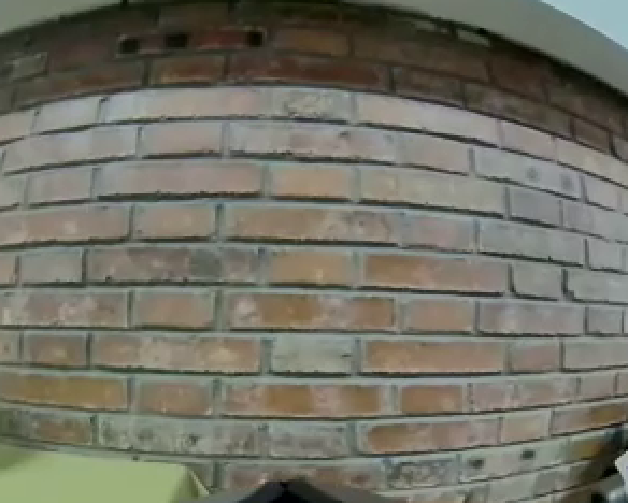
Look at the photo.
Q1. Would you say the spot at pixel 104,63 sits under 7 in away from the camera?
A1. no

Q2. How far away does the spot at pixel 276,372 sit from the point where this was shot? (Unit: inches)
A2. 15.9 in

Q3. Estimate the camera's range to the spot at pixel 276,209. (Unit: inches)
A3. 17.1 in

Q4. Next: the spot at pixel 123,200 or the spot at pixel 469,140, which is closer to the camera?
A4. the spot at pixel 123,200

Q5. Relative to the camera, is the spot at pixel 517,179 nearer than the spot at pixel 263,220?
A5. no

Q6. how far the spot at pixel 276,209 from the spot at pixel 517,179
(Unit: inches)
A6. 15.3 in

